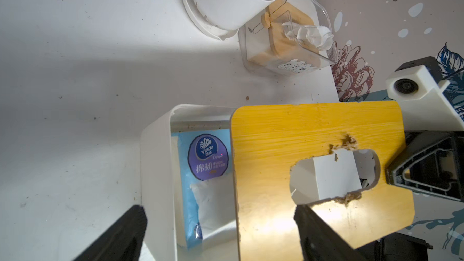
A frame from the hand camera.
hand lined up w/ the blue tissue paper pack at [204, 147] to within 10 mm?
no
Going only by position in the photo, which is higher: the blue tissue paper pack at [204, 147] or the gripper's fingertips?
The blue tissue paper pack at [204, 147] is higher in the photo.
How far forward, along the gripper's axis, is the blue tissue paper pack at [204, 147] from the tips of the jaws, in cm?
That'd be 7.6 cm.
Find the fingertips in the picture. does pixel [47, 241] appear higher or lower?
Pixel [47, 241] is lower in the picture.
